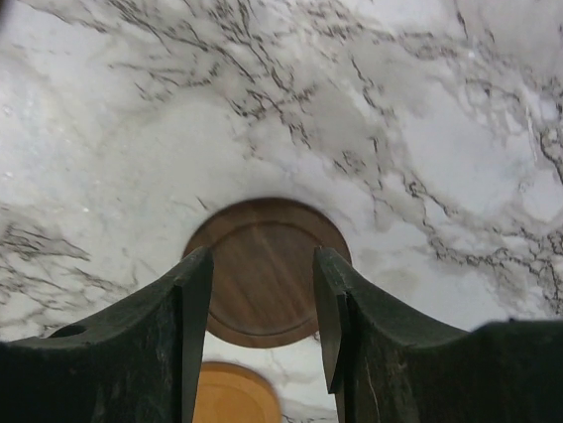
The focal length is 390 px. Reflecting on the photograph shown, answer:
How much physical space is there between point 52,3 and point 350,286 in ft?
0.508

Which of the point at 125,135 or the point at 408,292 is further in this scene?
the point at 408,292

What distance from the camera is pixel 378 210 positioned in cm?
20.1

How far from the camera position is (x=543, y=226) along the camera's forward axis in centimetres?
21.6

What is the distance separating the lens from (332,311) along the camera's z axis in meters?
0.100

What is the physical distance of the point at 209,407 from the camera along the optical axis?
0.777ft

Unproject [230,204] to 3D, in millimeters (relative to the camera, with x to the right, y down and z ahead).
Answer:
(-25, -4, 191)

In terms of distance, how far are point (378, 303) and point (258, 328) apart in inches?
5.52

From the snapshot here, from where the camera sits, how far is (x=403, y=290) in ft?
0.733

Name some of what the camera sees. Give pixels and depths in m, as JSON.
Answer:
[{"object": "orange coaster", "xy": [234, 403], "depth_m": 0.237}, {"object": "dark coaster", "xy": [265, 222], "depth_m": 0.196}, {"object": "table", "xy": [407, 115], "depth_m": 0.183}]

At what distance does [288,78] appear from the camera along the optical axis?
0.559 ft

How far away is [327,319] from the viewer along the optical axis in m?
0.110

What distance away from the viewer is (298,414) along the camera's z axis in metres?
0.256

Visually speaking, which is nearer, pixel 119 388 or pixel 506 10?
pixel 119 388

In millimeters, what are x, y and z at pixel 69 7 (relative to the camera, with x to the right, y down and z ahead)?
(-83, -80, 150)

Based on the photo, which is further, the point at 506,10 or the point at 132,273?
the point at 132,273

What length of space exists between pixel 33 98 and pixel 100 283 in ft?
0.309

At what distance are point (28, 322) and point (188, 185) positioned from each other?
4.63 inches
